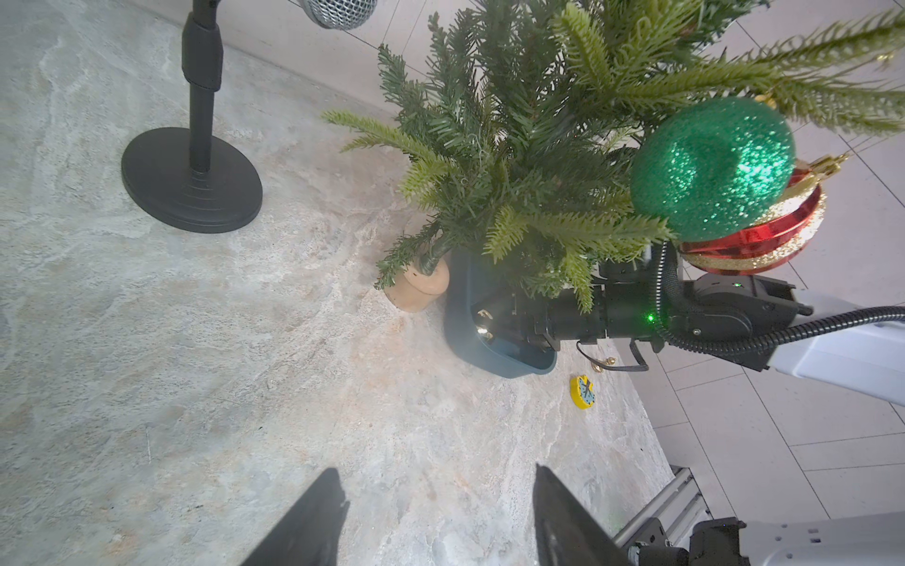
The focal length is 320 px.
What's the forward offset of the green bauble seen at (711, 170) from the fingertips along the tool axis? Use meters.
Close to 0.074 meters.
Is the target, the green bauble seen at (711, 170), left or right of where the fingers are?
My answer: right.
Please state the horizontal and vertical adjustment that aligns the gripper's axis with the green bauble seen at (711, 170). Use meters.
You'd move 0.110 meters to the right and 0.072 meters up.
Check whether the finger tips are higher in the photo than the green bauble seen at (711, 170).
No.
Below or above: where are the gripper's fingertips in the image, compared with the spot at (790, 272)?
In the image, the gripper's fingertips are below the spot at (790, 272).
